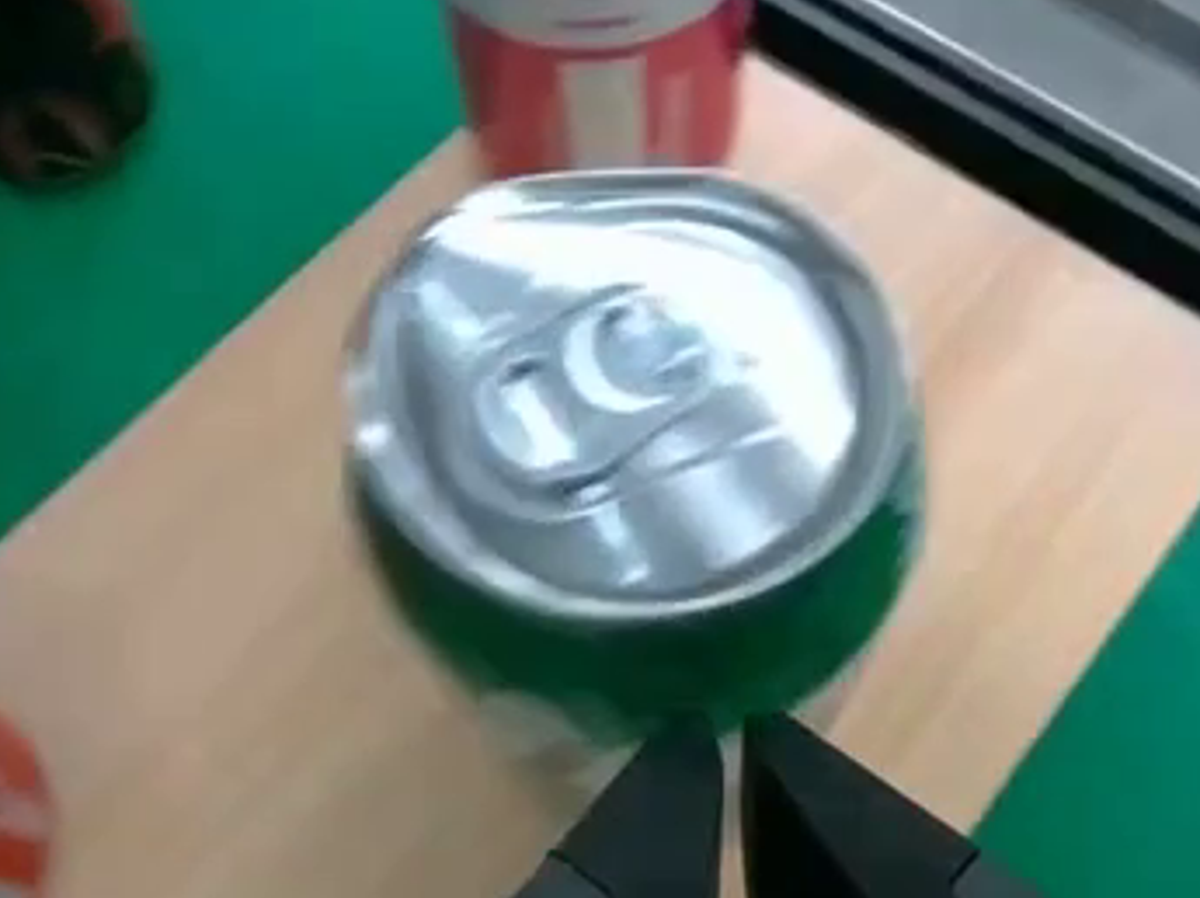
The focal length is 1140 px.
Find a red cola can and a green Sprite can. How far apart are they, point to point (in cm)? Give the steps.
Red cola can: pixel (596, 40), depth ~ 21.5 cm
Green Sprite can: pixel (634, 443), depth ~ 11.9 cm
Offset in the image plane ~ 8.9 cm
Depth offset = 21.5 - 11.9 = 9.6 cm
Straight-line distance = sqrt(offset in the image plane**2 + depth offset**2) = sqrt(8.9**2 + 9.6**2) = 13.1 cm
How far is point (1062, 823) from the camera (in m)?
0.263
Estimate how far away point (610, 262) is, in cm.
12.6
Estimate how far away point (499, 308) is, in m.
0.125
